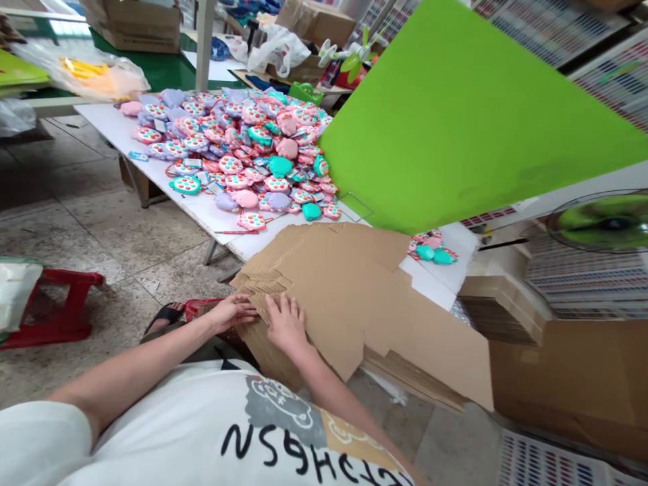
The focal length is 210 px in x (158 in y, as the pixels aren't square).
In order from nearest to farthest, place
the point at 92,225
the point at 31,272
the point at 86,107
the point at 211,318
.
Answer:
the point at 211,318, the point at 31,272, the point at 86,107, the point at 92,225

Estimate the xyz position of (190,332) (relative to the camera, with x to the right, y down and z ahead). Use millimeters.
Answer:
(-236, 212, 328)

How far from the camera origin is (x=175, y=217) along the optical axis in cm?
119.2

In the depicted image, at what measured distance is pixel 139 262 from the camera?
0.992 meters

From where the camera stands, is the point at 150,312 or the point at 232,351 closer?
the point at 232,351

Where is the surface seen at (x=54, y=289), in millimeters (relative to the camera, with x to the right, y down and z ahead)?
(-1325, 312, 739)

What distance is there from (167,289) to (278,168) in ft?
3.424

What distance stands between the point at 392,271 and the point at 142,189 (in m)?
1.337

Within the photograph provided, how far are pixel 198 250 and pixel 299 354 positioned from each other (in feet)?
3.628

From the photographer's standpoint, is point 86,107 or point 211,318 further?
point 86,107

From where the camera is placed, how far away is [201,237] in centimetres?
122.3

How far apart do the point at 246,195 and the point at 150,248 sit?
2.964 feet

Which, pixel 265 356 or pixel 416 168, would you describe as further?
pixel 416 168

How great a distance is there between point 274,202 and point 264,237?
0.166 m

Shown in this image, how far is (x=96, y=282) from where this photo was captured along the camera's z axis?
2.732 ft

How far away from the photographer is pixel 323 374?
372mm

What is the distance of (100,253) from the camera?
0.898 meters

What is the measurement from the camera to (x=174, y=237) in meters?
1.147

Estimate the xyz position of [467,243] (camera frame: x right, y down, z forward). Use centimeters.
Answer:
(72.3, 0.2, 135.0)

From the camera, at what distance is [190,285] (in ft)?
3.573

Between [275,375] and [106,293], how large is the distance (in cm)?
109.3

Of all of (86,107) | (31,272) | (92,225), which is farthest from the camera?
(92,225)

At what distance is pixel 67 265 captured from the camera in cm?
78.0
